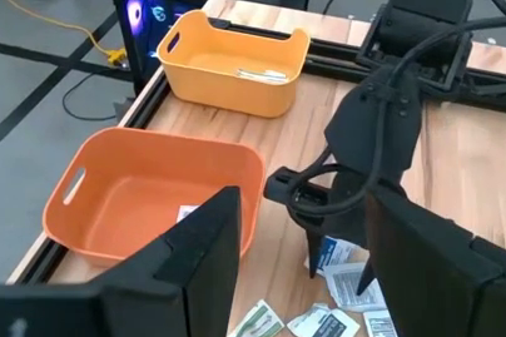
Question: How far apart sideways are the gripper tips and the small white packet near (342, 276), and in what direction?
Answer: 67 millimetres to the right

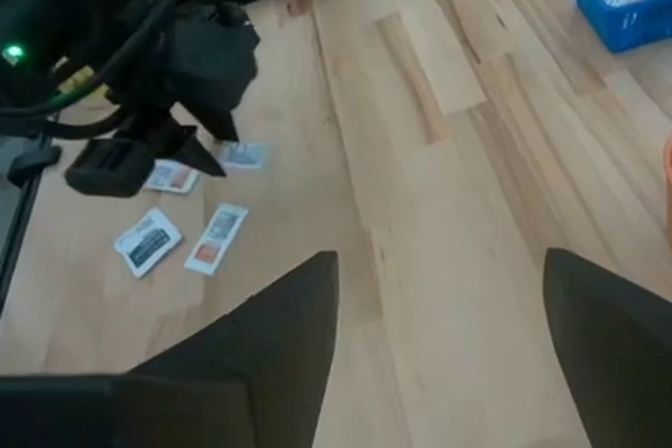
Question: How far apart sideways are the gripper tips and the white packet near (206, 256), and in what direction?
Answer: 172 millimetres to the left

